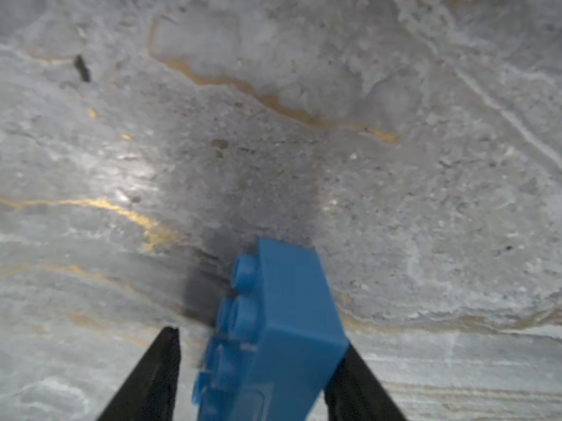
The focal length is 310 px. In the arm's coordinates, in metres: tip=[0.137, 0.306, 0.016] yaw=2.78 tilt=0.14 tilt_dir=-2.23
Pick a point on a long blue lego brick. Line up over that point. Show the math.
Long blue lego brick: at (274, 328)
Going straight down, the gripper lands at: (255, 345)
Error right in the image: about 0.003 m
Error up in the image: about 0.025 m
Image right, in the arm's axes = (cos(yaw), sin(yaw)) = (cos(2.78), sin(2.78)) = (-0.935, 0.354)
Image up, in the arm's axes = (-sin(yaw), cos(yaw)) = (-0.354, -0.935)
Move = error right * image right + error up * image up = 0.003 * (-0.935, 0.354) + 0.025 * (-0.354, -0.935) = (-0.012, -0.022) m
Target = tip + move = (0.137, 0.306) + (-0.012, -0.022) = (0.125, 0.284) m
Distance to move = sqrt((-0.012)^2 + (-0.022)^2) = 0.025 m
Lined up already (within 0.02 m)? 0.025 >= 0.02, so no
